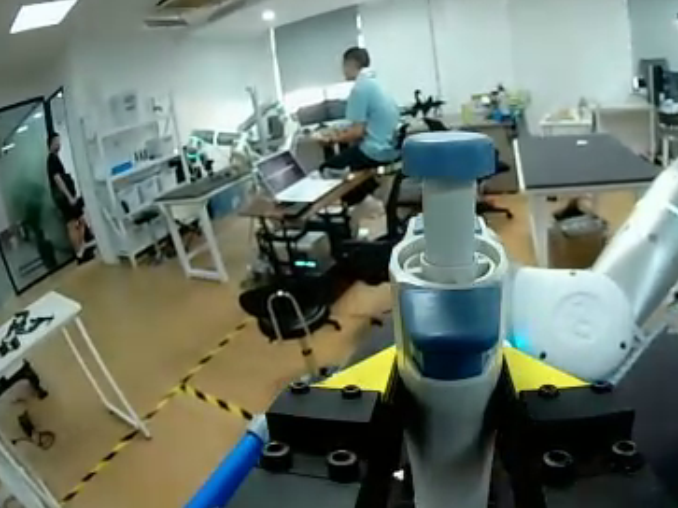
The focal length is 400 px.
Estimate how far from the lens the surface at column 148, row 245 is.
Options: 4.31 m | 2.82 m
-> 4.31 m
If I'm looking through this camera, how far away is the surface at column 193, row 225?
Options: 4.74 m | 9.37 m
-> 4.74 m
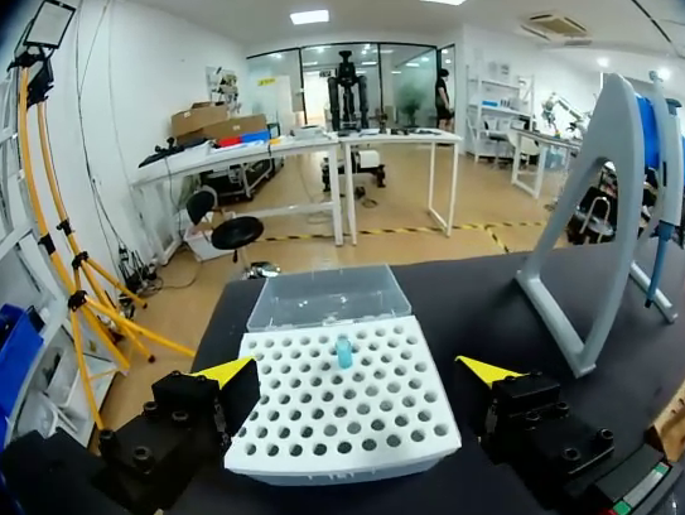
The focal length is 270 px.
Estimate how far from the lens the tip box at column 341, row 414 is.
Options: 0.28 m | 0.14 m | 0.03 m | 0.07 m
-> 0.14 m
If I'm looking through this camera, how far away is the surface at column 133, row 236?
Options: 0.80 m | 0.37 m | 1.73 m
-> 1.73 m
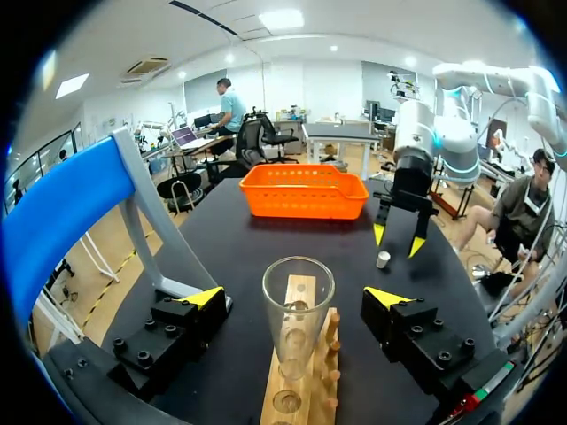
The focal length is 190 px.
Estimate how far from the lens the surface at column 136, row 237 is.
Options: 0.20 m | 0.13 m | 0.08 m
-> 0.20 m
If I'm looking through this camera, how far away is the surface at column 260, row 70?
Options: 3.87 m | 5.97 m
-> 3.87 m
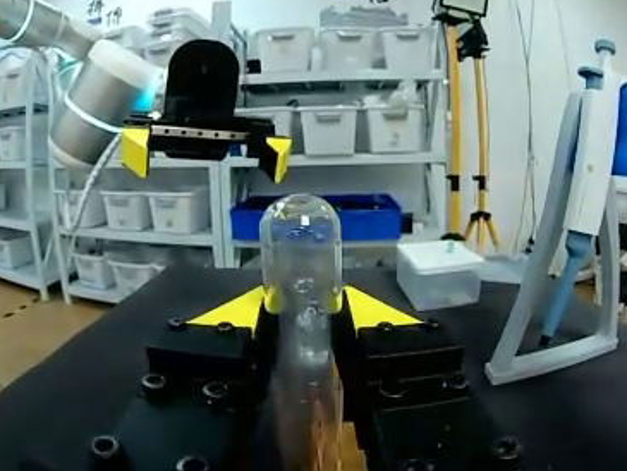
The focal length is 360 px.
Estimate how far from the lens the surface at column 607, row 153 is.
Options: 0.31 m | 0.19 m
-> 0.19 m
If I'm looking through this camera, how far away is the surface at column 138, row 141?
Options: 0.06 m | 0.11 m | 0.21 m | 0.03 m
-> 0.21 m
